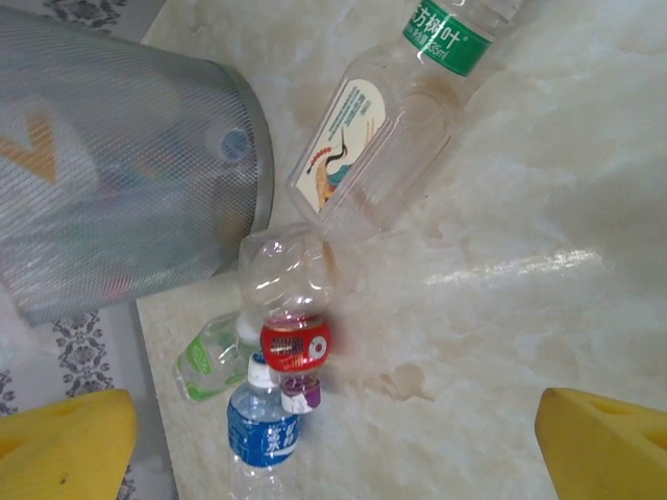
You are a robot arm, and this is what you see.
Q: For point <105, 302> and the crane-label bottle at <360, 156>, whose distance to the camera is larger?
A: point <105, 302>
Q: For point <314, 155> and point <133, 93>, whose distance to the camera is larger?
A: point <133, 93>
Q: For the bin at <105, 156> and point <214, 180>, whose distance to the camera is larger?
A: point <214, 180>
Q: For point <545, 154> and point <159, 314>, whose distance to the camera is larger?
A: point <159, 314>
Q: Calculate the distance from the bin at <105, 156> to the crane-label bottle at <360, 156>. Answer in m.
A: 0.168 meters
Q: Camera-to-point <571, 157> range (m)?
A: 0.197 meters
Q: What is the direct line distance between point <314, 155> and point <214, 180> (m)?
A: 0.117 meters
